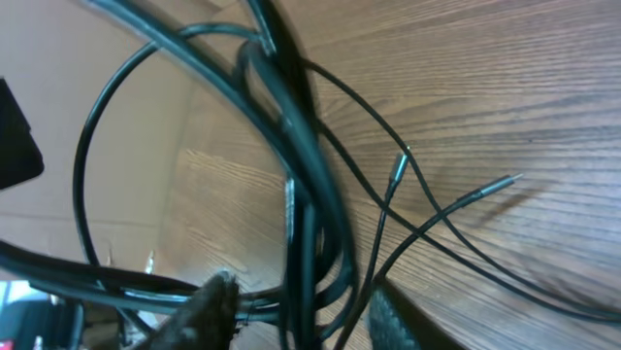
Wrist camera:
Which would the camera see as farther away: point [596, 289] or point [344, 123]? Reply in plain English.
Comparing how far point [596, 289] and point [344, 123] are from the camera, the farther is point [344, 123].
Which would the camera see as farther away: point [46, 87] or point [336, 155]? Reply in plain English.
Comparing how far point [46, 87] and point [336, 155] are from the camera, the farther is point [46, 87].
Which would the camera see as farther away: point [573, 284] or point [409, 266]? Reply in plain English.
Comparing how far point [573, 284] and point [409, 266] are from the camera, the farther is point [409, 266].
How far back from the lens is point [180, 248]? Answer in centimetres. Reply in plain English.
The depth of point [180, 248] is 73.6 centimeters.
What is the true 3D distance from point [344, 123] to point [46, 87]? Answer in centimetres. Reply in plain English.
Going straight from point [344, 123] to point [46, 87] covers 68.4 centimeters.
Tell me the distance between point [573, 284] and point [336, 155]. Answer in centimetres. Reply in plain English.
The straight-line distance between point [573, 284] and point [336, 155] is 26.8 centimeters.
